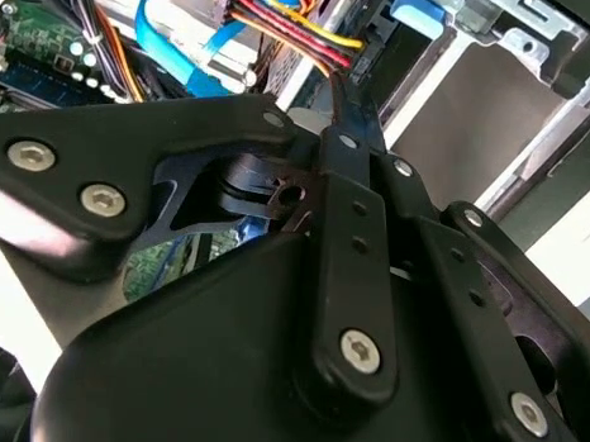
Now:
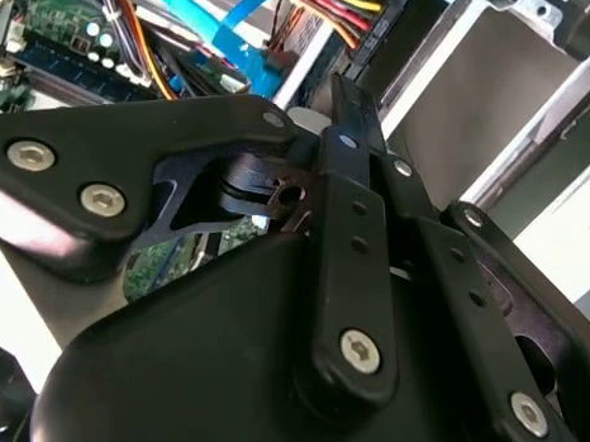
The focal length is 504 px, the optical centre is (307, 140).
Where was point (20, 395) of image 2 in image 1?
[5, 419]
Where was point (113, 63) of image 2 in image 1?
[97, 83]
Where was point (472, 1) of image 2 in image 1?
[457, 37]
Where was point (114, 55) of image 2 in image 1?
[98, 75]
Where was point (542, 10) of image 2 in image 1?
[528, 46]
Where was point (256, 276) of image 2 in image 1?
on the gripper
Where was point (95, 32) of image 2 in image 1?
[79, 51]
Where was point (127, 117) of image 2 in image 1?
on the gripper
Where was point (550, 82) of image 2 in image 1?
[538, 112]
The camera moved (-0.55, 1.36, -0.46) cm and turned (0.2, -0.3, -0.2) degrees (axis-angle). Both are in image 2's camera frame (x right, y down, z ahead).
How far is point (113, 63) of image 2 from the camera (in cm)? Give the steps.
Same point in image 1: (97, 83)
Lens distortion: small
Corrected for the turn = (97, 83) rotated by (-0.2, 0.3, 0.2) degrees = (100, 84)
Shift in y = 84 - 63 = 21 px
Pixels from centre = 84 - 140 = -56 px
Depth = (focal length * move down - pixels from centre * move ahead) / shift = (504 * 1.36 - (-56) * (-0.46)) / 21 = (685.44 - 25.76) / 21 = 659.68 / 21 = 31.4 cm
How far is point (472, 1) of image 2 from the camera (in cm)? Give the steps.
Same point in image 1: (457, 37)
Lens distortion: small
Corrected for the turn = (457, 37) rotated by (-0.2, 0.3, 0.2) degrees = (460, 39)
Shift in y = 39 - 1 = 38 px
Pixels from centre = 39 - 140 = -101 px
Depth = (focal length * move down - pixels from centre * move ahead) / shift = (504 * 1.36 - (-101) * (-0.46)) / 38 = (685.44 - 46.46) / 38 = 638.98 / 38 = 16.8 cm
